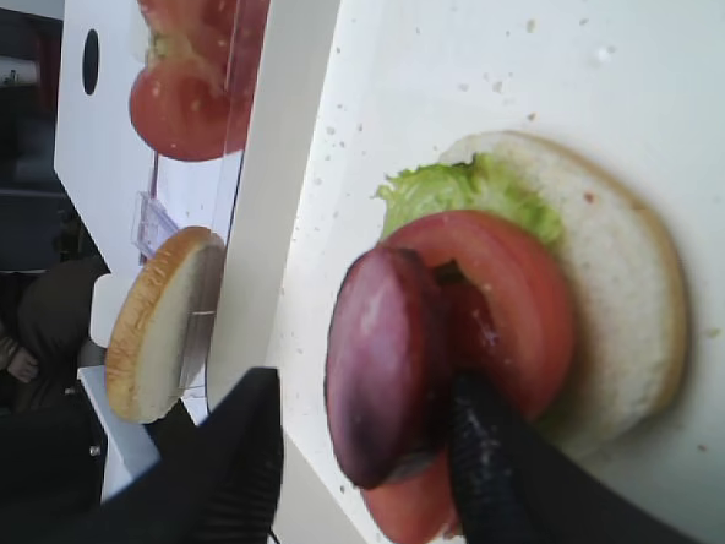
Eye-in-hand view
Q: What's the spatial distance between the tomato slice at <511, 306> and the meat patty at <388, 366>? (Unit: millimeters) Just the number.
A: 28
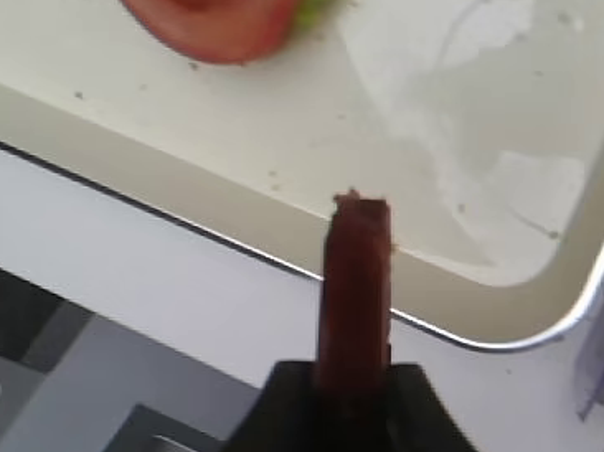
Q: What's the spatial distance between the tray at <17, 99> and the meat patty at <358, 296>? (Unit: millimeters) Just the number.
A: 204
